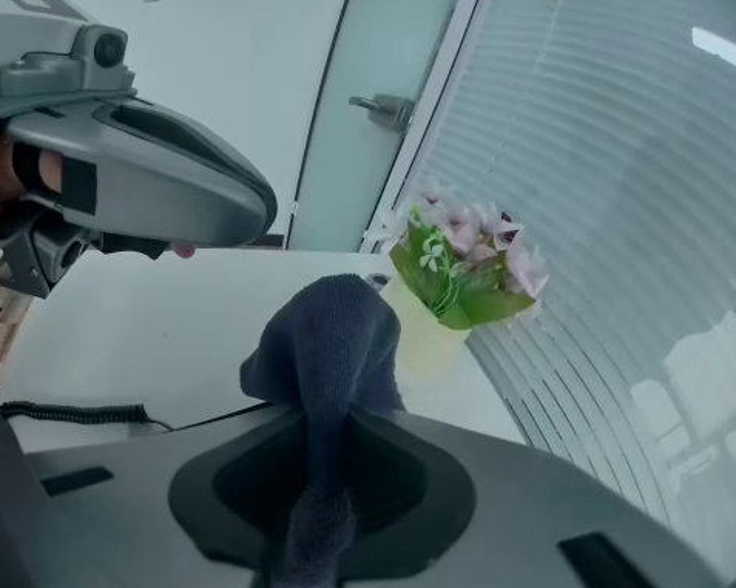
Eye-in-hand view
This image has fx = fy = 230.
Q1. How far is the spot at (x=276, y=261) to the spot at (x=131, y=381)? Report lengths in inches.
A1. 9.8

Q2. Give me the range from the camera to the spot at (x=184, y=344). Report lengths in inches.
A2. 7.5

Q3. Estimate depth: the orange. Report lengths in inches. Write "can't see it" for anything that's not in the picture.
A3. can't see it

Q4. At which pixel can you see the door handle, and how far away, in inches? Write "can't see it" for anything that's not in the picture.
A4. (x=384, y=108), 17.9 inches

